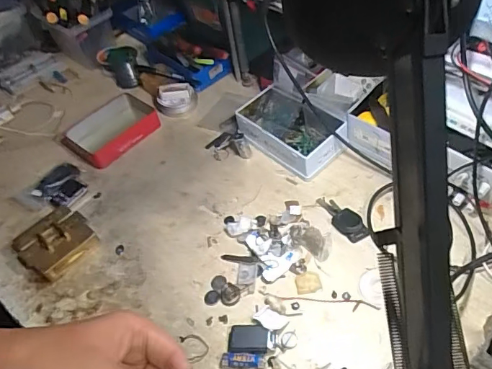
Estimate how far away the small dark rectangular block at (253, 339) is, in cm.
51.7
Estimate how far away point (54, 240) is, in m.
0.589
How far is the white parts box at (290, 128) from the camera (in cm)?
70.7
